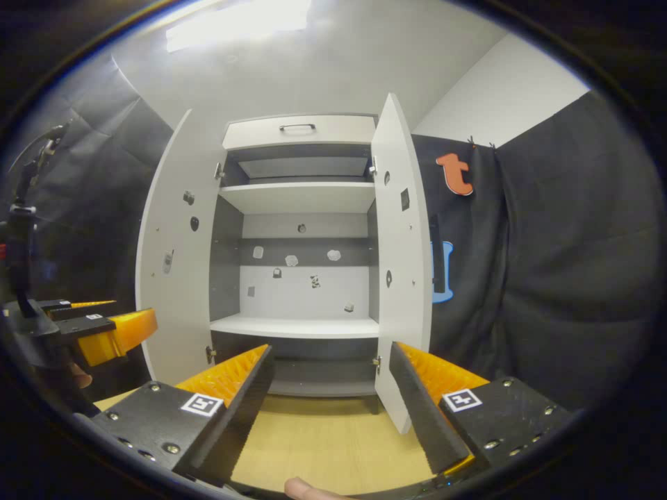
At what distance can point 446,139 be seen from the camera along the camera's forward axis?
3.306 ft

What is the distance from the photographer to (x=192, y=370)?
351 mm

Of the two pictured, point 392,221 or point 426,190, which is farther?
point 426,190

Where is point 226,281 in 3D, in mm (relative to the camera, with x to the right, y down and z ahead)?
(-349, 116, 664)

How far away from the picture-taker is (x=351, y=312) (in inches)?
31.83

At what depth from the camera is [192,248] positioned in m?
0.431

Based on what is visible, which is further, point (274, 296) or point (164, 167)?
point (274, 296)

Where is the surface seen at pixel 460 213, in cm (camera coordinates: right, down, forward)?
(60.6, -20.1, 93.0)

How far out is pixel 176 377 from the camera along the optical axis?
28.2 centimetres

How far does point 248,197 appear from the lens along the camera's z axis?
63.9cm

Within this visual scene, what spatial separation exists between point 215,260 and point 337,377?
0.551 meters

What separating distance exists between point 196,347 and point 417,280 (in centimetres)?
49.3

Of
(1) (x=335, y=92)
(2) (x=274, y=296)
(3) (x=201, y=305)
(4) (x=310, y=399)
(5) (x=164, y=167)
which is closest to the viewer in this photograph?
(5) (x=164, y=167)

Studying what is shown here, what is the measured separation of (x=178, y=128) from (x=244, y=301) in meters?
0.714

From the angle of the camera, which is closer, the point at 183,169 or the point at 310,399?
the point at 183,169

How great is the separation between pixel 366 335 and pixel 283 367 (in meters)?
0.362

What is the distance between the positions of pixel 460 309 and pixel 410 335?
75.5 centimetres

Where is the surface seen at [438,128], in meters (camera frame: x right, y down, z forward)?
(1.009, -1.331, 1.674)

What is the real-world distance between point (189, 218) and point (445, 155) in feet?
3.873

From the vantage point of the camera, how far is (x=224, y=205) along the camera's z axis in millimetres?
625

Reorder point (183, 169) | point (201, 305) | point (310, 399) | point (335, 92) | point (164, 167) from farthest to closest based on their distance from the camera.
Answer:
point (335, 92), point (310, 399), point (201, 305), point (183, 169), point (164, 167)

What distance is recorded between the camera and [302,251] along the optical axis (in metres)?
0.843

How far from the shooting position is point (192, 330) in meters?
0.395
